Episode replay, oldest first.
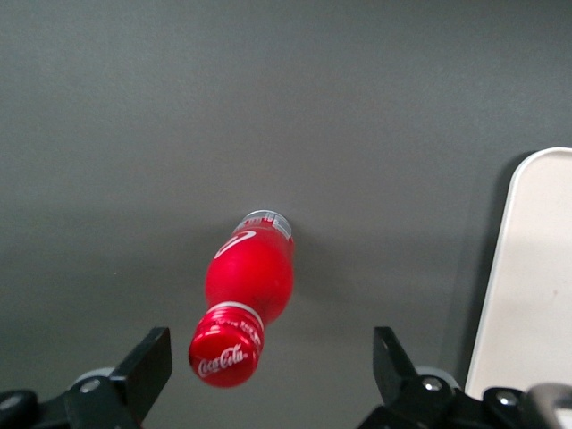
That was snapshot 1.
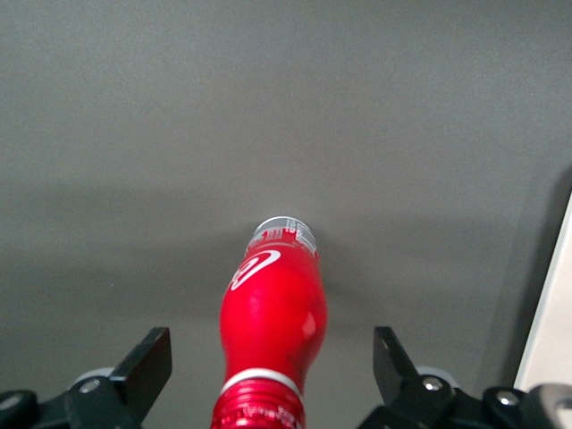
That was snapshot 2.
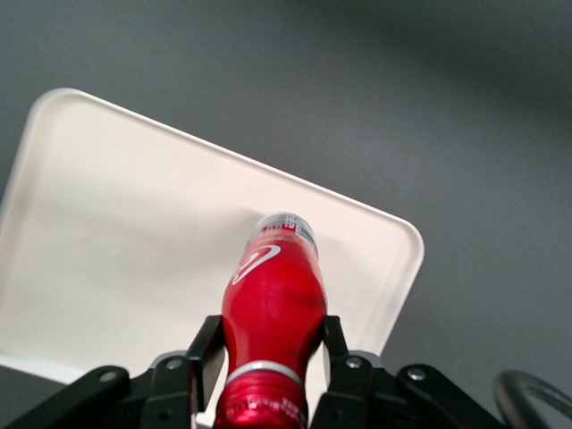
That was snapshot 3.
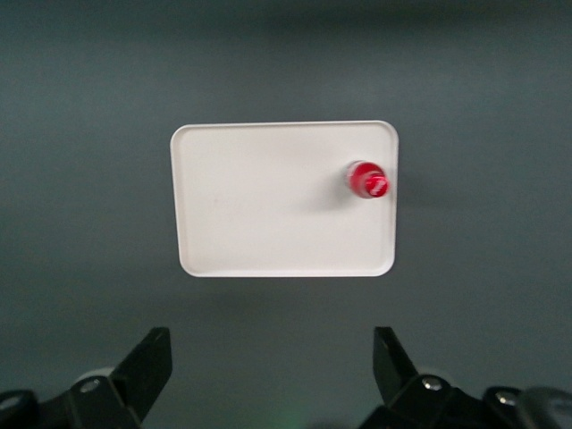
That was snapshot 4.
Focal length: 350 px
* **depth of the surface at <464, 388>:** 65.1 centimeters
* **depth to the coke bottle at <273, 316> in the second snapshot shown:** 13.2 centimeters
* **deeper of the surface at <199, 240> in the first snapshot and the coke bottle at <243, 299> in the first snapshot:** the surface at <199, 240> in the first snapshot
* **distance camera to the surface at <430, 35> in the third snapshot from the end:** 23.8 centimeters
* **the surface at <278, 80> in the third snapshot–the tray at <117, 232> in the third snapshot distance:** 21.2 centimeters
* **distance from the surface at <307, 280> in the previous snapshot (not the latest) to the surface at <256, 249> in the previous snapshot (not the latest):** 4.1 centimeters
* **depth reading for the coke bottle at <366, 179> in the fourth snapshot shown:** 43.5 centimeters
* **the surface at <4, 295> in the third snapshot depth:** 32.7 centimeters
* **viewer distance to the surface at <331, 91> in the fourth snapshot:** 56.8 centimeters
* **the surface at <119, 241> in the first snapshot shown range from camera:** 31.1 centimeters
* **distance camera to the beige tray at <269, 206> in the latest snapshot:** 60.4 centimeters
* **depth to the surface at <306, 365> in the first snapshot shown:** 33.6 centimeters
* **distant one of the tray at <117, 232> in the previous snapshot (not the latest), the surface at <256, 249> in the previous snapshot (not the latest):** the tray at <117, 232> in the previous snapshot (not the latest)
